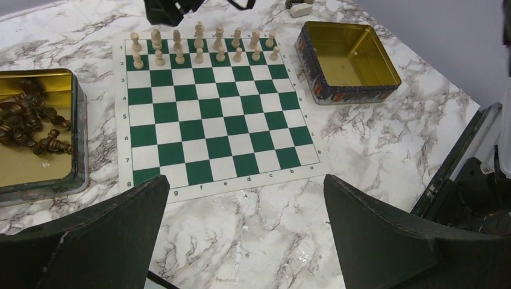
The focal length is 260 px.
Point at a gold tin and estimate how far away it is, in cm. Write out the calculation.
Position in the image: (352, 76)
Edge pixels: (300, 63), (390, 61)
Span in the image = √((390 - 300)² + (63 - 61)²) = 90 px
Real span ≈ 18.7 cm
Distance = focal length · real span / span in the image = 260 · 18.7 / 90 = 54.0 cm
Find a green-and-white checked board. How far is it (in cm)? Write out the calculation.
Position in the image: (215, 129)
Edge pixels: (116, 119), (304, 109)
Span in the image = √((304 - 116)² + (119 - 109)²) = 188 px
Real span ≈ 32.3 cm
Distance = focal length · real span / span in the image = 260 · 32.3 / 188 = 44.7 cm
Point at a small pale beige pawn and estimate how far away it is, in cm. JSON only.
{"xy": [137, 63], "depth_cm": 45.1}
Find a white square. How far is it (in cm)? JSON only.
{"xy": [141, 111], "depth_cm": 41.9}
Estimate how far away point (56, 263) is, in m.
0.066
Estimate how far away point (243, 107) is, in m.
0.466
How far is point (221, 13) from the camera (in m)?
0.563
